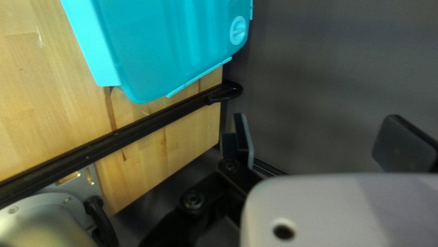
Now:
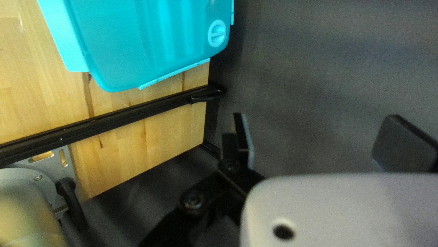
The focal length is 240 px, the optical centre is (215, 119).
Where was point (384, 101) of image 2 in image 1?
[406, 86]
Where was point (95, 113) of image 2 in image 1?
[117, 125]
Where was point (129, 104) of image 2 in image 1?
[149, 112]
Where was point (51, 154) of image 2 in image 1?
[77, 173]
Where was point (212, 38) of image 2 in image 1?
[234, 35]
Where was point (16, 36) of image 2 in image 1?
[35, 52]
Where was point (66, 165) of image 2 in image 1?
[92, 182]
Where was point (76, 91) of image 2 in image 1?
[98, 104]
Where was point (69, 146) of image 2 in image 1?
[94, 163]
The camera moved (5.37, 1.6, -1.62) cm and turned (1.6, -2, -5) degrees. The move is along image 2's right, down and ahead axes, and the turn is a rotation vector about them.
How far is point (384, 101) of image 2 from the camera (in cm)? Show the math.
Same point in image 1: (406, 86)
Lens distortion: small
Without the rotation = (406, 86) rotated by (-1.6, 2, 5) degrees = (422, 109)
Parallax in x = 422 − 384 = 38 px
Pixels from centre = 422 − 215 = 207 px
Depth = (focal length × move right − pixels from centre × move ahead) / parallax = (240 × 5.37 − 207 × (-1.62)) / 38 = (1288.8 − (-335.34)) / 38 = 1624.14 / 38 = 42.7 cm
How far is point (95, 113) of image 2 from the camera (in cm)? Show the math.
Same point in image 1: (117, 125)
Lens distortion: small
Without the rotation = (117, 125) rotated by (-1.6, 2, 5) degrees = (126, 123)
Parallax in x = 126 − 95 = 31 px
Pixels from centre = 126 − 215 = -89 px
Depth = (focal length × move right − pixels from centre × move ahead) / parallax = (240 × 5.37 − (-89) × (-1.62)) / 31 = (1288.8 − 144.18) / 31 = 1144.62 / 31 = 36.9 cm
